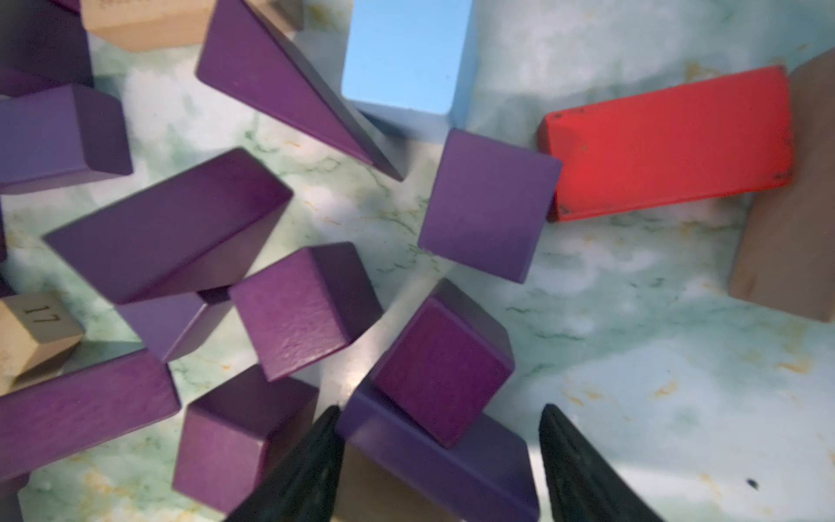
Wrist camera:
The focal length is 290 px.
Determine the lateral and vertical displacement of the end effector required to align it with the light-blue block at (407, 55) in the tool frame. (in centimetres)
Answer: 0.8 centimetres left; 9.8 centimetres up.
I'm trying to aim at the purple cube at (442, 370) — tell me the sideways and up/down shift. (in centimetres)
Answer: 0.2 centimetres right; 2.4 centimetres up.
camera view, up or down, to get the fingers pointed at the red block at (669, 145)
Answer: Up.
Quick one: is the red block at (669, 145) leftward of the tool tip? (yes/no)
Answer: No.
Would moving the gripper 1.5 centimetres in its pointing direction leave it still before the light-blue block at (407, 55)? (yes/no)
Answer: Yes.
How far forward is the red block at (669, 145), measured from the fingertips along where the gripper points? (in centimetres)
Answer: 2.5 centimetres.
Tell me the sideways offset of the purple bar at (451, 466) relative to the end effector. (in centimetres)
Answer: 0.4 centimetres right.
